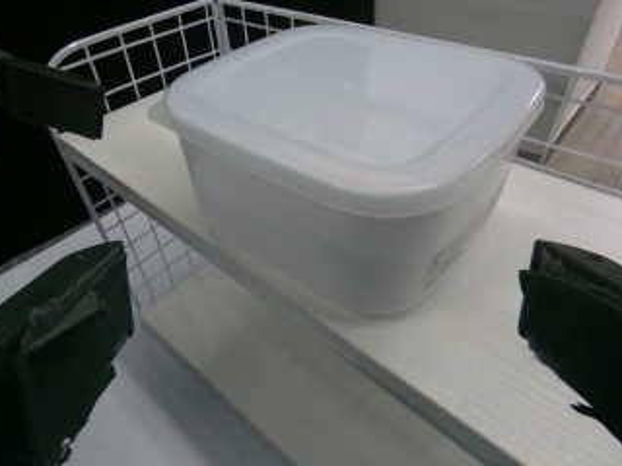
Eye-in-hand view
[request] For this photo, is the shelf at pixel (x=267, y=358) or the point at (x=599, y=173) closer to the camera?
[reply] the shelf at pixel (x=267, y=358)
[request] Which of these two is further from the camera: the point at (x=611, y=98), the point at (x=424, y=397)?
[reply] the point at (x=611, y=98)
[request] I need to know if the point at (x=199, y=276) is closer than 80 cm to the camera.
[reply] yes
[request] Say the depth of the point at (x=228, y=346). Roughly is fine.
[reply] 37 cm
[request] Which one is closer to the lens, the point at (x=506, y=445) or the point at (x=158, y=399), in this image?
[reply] the point at (x=506, y=445)
